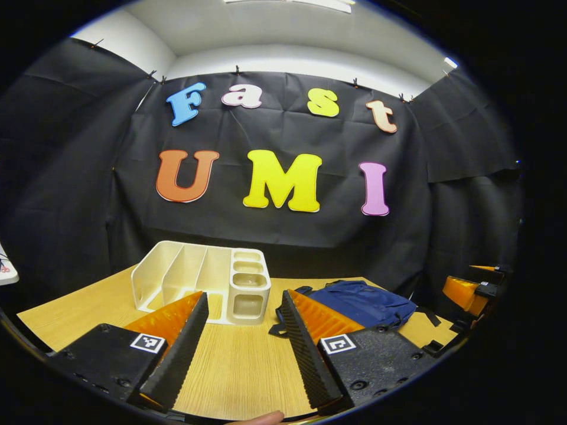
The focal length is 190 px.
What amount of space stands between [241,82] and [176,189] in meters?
0.786

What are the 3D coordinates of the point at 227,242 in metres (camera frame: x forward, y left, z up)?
(0.748, 0.231, -0.146)

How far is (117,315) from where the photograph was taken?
0.237 metres

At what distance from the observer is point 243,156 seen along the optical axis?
0.791 meters

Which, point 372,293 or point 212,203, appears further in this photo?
point 212,203

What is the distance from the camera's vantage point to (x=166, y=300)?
347 millimetres

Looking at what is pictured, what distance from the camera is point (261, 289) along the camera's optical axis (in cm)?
37.5

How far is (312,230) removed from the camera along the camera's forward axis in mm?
815

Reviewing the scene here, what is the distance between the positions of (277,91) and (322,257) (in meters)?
0.992

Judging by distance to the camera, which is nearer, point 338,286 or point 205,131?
point 338,286

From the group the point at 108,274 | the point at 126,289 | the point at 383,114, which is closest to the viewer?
the point at 126,289

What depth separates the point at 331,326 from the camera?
88 mm

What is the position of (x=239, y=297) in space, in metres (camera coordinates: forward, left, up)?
(0.368, 0.091, -0.217)

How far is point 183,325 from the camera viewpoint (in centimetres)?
7.8

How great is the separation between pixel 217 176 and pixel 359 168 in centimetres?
66.5

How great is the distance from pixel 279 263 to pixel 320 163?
0.549 m

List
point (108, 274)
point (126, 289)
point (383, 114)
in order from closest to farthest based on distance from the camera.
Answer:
point (126, 289), point (108, 274), point (383, 114)

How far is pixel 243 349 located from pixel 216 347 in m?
0.054

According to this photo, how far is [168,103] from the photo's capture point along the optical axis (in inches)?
28.58

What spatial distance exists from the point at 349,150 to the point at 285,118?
0.359 m

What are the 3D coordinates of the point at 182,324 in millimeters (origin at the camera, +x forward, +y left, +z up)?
(79, 56, -76)

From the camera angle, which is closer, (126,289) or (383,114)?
(126,289)

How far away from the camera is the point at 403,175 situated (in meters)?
0.780
